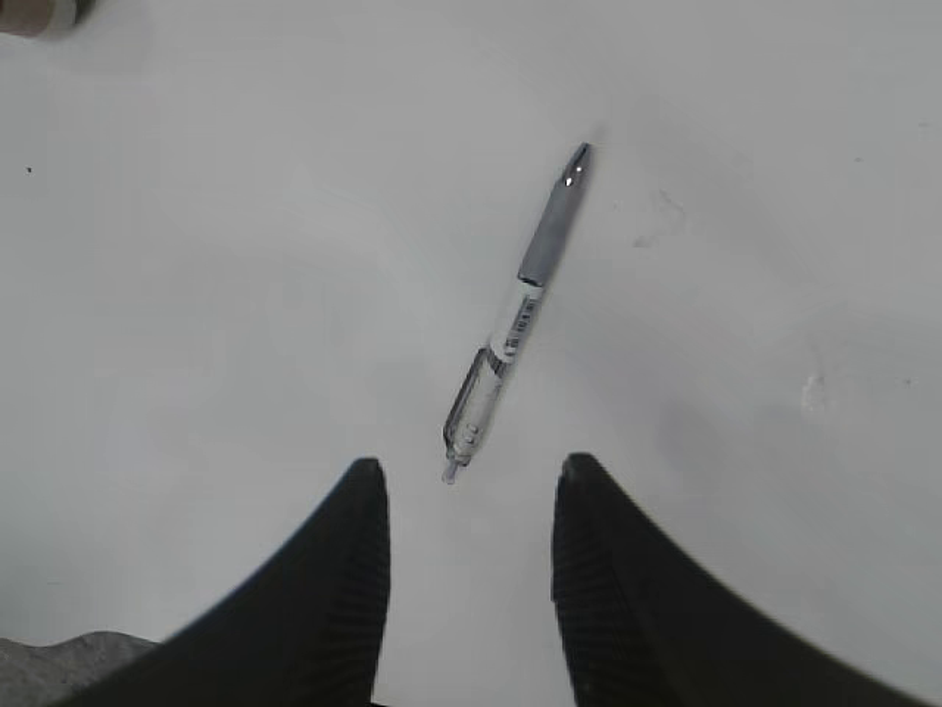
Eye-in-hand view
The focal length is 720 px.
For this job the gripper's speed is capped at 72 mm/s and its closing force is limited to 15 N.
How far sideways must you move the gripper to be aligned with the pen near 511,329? It comes to 21 millimetres right.
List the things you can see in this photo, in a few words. Pen, white surface, dark gripper fingers, grey fabric-like item, partly visible brownish object
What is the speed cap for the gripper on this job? The gripper's speed is capped at 72 mm/s.
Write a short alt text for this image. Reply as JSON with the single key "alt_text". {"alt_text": "A click pen with a grey grip lying on a scuffed white surface, with two dark gripper fingers below it."}
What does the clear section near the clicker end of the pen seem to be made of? It seems to be made of transparent plastic.
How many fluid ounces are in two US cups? There are 16 US fluid ounces in two US cups.
